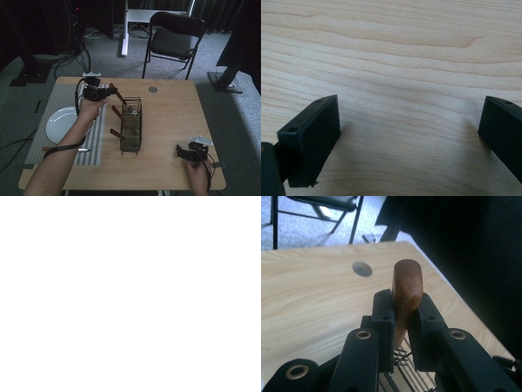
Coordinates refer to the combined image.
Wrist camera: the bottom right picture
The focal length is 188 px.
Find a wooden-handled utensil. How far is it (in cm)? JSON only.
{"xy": [406, 294], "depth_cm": 8.1}
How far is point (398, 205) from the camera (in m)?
1.38
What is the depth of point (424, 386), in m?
0.33
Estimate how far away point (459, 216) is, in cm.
128.3
